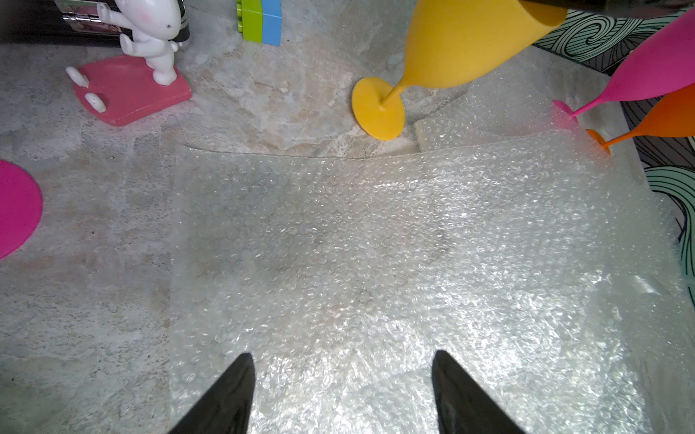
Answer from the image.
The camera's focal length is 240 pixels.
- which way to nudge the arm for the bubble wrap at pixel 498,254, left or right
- Right
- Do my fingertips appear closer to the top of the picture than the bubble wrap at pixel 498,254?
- No
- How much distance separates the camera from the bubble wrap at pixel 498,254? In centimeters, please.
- 28.9 centimetres
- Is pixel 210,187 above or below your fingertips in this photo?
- Above
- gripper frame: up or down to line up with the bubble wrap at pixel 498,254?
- Down
